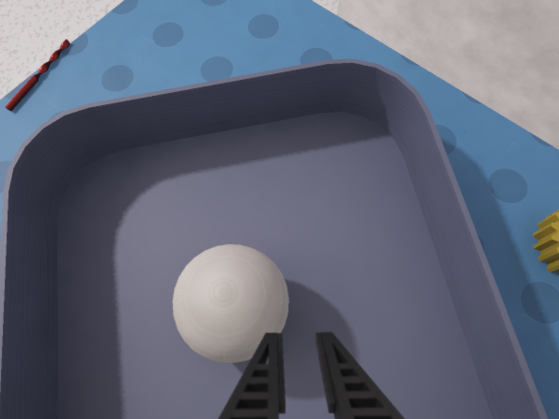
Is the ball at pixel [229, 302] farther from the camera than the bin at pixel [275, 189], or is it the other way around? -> bin
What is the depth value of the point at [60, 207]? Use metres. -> 0.308
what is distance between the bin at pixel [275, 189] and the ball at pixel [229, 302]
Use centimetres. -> 11.4
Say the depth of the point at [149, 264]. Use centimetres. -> 29.0
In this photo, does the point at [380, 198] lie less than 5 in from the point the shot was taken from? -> no
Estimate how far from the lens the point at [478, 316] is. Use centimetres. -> 24.3
